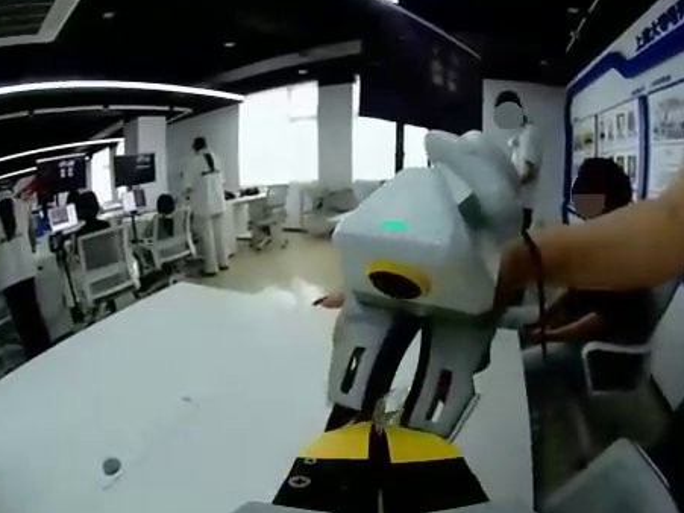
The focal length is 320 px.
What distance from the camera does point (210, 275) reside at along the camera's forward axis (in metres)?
3.626

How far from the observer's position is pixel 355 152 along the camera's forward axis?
189.61 inches

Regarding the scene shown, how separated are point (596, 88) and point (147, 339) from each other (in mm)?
3994

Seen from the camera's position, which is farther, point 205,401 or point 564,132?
point 564,132

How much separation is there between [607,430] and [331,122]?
509.6 centimetres

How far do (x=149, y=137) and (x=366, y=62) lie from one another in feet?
21.331

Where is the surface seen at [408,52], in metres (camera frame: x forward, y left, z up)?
(0.745, -0.166, 0.567)

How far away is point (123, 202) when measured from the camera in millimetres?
3035

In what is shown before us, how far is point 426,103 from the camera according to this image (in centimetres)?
83.5

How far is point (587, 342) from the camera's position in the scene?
2.780 feet

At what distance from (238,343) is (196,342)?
12.0 cm

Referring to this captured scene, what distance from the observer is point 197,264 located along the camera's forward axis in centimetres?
379.0

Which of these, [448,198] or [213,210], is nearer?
[448,198]

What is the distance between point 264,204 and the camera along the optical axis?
471.8cm

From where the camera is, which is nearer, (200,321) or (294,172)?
(200,321)

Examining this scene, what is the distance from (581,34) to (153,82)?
5268mm

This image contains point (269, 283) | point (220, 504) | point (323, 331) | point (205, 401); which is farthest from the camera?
point (269, 283)

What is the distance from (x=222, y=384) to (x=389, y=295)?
56.2 centimetres

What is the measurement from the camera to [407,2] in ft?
7.829

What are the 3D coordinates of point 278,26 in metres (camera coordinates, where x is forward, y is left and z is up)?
(2.959, 0.810, 2.639)

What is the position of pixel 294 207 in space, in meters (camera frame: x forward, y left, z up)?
(5.038, 0.753, 0.782)

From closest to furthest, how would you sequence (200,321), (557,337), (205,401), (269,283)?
(205,401) < (200,321) < (557,337) < (269,283)

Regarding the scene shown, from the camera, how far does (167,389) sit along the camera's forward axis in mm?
549
